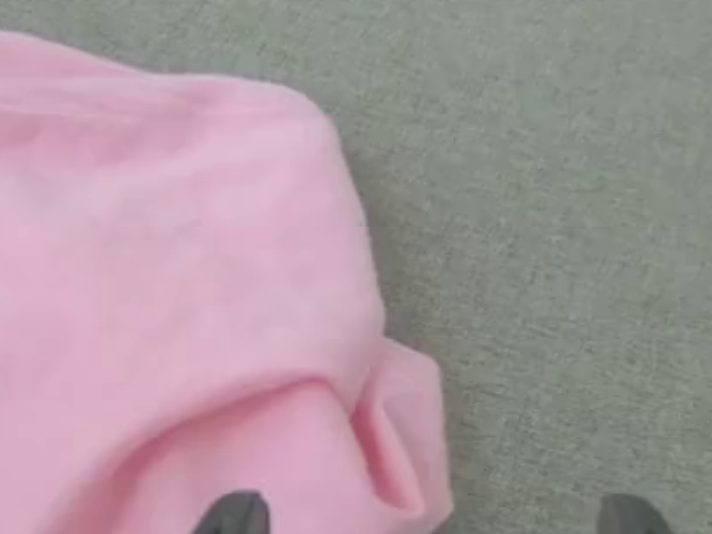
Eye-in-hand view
Input: Estimate, in the real 3D scene, the distance from the spot at x=153, y=331 to the spot at x=579, y=16. Reply in plain English.
Output: ~19.7 cm
Input: Estimate, in the real 3D scene, the distance from the spot at x=327, y=148 to the spot at x=475, y=362. Reply in plain English.
Output: ~6.2 cm
Input: Estimate, in the real 3D scene, the distance from the spot at x=422, y=350 to the spot at x=545, y=85. Reply in plain English.
Output: ~10.8 cm
Input: Please verify whether the lens is less than 42 cm from the spot at x=579, y=16. (Y/N)
Output: Y
Input: How far into the scene is the spot at x=668, y=262, counting from the camera? Reply in plain English.
Output: Depth: 23.8 cm.
